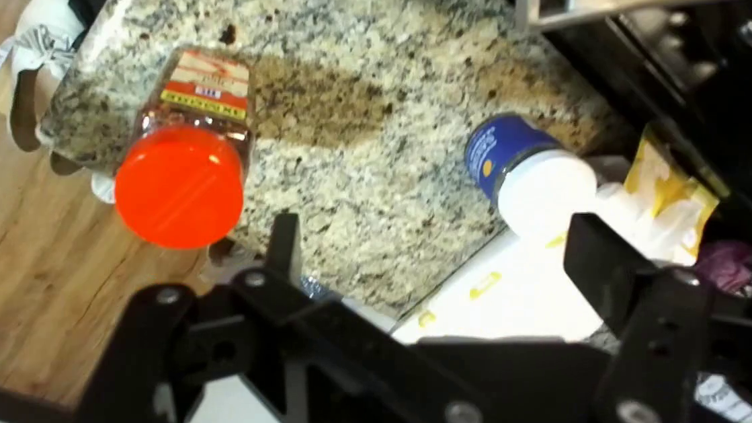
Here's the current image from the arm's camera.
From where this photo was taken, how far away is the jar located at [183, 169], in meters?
roughly 0.212 m
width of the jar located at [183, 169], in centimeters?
roughly 5.5 cm
